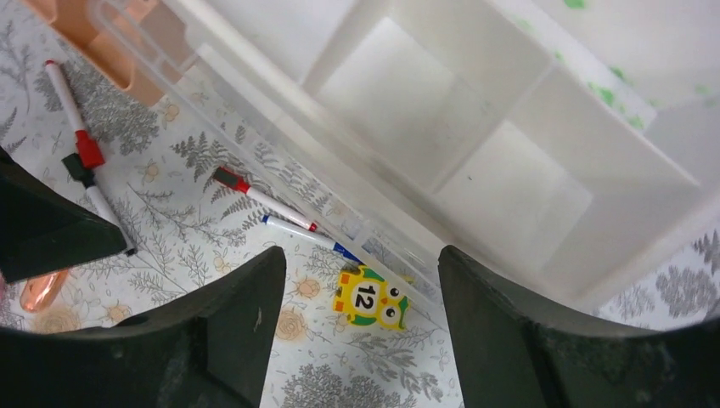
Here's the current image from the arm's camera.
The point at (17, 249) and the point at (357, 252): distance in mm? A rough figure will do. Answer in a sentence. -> Measured in 3D, the distance from the point at (17, 249) to the point at (357, 252) is 241 mm.
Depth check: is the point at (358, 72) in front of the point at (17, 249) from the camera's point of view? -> Yes.
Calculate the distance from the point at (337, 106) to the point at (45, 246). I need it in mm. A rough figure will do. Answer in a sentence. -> The distance of the point at (337, 106) from the point at (45, 246) is about 163 mm.
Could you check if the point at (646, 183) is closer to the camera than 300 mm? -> Yes.
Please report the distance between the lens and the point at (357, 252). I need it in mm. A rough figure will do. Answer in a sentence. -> The camera's distance to the point at (357, 252) comes out to 354 mm.
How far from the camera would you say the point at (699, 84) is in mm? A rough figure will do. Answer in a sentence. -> The depth at the point at (699, 84) is 146 mm.
